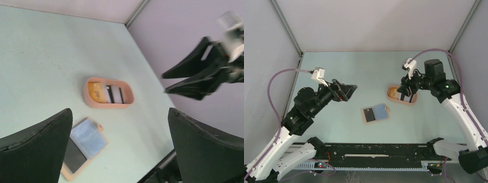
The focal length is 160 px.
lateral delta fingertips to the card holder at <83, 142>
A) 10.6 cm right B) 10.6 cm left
B)
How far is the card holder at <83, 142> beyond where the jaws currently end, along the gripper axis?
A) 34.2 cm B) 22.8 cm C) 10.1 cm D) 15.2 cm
C)
